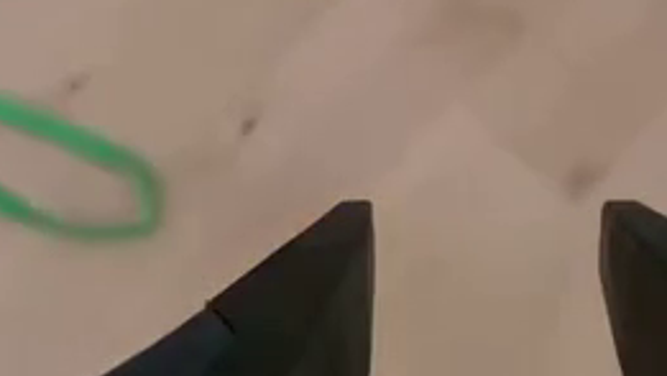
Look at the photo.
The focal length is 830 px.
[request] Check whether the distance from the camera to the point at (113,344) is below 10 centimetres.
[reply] No.
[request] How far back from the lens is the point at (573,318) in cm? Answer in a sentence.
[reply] That's 23.8 centimetres.
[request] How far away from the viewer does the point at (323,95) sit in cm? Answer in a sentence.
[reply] The depth is 24.1 centimetres.
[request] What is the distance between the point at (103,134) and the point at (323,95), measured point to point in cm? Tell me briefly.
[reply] 6.3 centimetres or so.
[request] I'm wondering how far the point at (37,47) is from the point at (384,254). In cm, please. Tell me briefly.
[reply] Approximately 11.5 centimetres.
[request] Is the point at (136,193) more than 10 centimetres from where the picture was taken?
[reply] Yes.
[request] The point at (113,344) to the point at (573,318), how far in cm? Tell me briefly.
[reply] Roughly 12.9 centimetres in a straight line.
